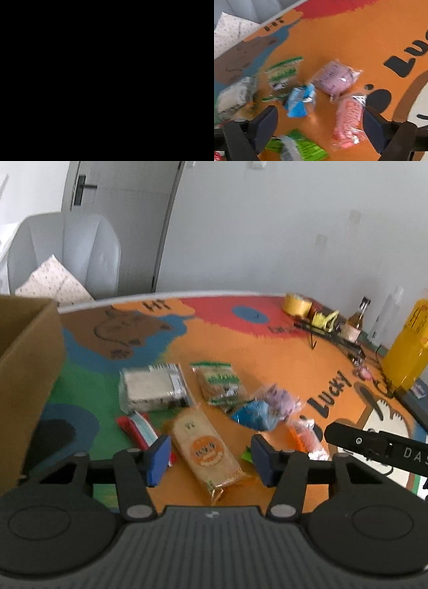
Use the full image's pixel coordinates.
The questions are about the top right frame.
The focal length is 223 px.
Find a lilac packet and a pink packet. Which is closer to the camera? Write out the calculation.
Lilac packet: at (334, 79), depth: about 25.5 cm
Pink packet: at (348, 121), depth: about 20.4 cm
Depths: 20.4 < 25.5
Closer to the camera: pink packet
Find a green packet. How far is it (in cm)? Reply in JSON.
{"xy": [300, 150], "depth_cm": 19.8}
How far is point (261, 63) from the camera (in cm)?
40.4
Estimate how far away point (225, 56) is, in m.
0.510
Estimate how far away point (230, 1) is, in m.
1.052
